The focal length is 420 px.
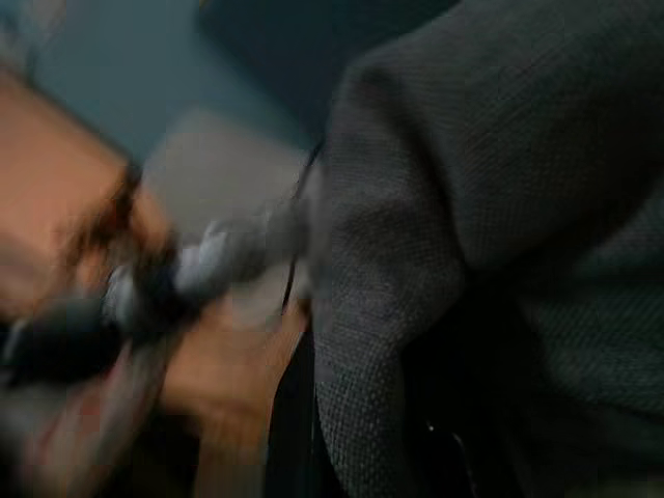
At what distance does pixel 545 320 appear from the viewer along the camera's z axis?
7.7cm

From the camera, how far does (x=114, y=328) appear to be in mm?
296

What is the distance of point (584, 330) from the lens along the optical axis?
73 mm

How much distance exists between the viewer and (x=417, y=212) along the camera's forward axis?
0.069 meters

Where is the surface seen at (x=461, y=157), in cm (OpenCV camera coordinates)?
(2.1, -1.4, 6.8)

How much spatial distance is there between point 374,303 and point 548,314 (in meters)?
0.035

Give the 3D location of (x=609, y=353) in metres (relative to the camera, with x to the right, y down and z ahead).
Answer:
(0.047, 0.019, 0.071)

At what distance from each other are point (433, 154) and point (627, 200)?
0.031 m

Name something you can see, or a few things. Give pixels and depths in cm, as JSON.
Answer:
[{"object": "bunched grey weave", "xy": [499, 206], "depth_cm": 6.5}]

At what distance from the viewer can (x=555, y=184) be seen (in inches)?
2.40

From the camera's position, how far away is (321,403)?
0.204ft

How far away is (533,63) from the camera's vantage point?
0.200 ft

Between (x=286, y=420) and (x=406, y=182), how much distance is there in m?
0.042

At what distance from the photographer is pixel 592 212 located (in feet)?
0.213
